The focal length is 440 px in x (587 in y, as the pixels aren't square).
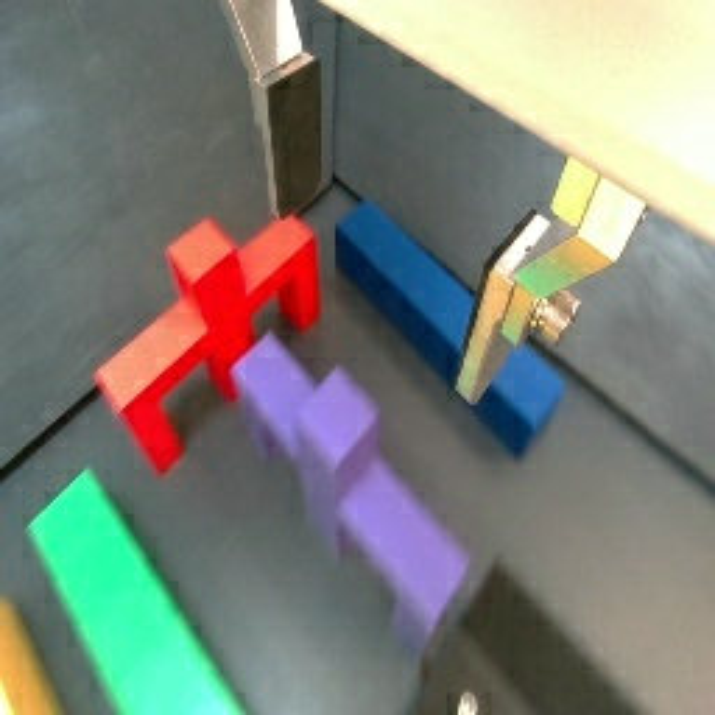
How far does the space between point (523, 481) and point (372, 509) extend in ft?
0.442

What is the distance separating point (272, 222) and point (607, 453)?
1.018 feet

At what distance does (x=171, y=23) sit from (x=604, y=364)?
38.9 centimetres

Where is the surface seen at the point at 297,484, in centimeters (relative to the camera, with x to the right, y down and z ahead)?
(-3.6, 6.4, 30.2)

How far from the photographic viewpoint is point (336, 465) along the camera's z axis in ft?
0.656

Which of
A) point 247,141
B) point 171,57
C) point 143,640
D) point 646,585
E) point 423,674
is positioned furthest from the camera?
point 247,141

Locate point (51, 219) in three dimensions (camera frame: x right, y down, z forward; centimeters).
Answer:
(-21.2, -7.6, 30.8)

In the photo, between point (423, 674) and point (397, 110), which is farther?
point (397, 110)

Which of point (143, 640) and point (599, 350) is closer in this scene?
point (143, 640)

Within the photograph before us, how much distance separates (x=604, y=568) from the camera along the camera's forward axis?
27.5 centimetres

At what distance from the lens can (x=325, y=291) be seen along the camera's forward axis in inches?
15.09

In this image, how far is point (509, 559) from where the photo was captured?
27.8cm

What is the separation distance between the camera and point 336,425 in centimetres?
20.8

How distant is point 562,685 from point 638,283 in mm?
210

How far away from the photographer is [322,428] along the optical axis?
0.680 feet

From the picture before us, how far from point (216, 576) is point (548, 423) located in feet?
0.807

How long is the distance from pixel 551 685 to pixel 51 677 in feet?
0.914

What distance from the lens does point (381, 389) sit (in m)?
0.337

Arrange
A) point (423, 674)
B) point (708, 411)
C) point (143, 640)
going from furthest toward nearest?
1. point (708, 411)
2. point (423, 674)
3. point (143, 640)

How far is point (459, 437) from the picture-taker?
12.53 inches

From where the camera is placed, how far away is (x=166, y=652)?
0.222 m

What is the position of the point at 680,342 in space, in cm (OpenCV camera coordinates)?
(22.6, -1.0, 29.6)

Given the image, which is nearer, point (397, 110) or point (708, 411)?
point (708, 411)
